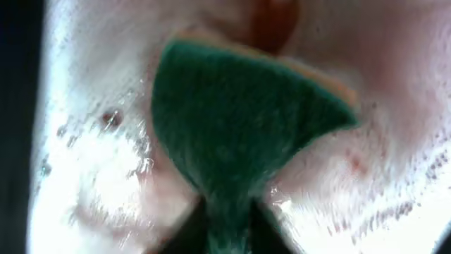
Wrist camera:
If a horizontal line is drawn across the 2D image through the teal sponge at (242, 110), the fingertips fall below it.
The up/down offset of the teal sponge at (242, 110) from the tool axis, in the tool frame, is 4.2 centimeters up.
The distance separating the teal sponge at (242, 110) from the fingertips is 4.2 centimeters.
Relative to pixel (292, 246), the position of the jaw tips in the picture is higher.
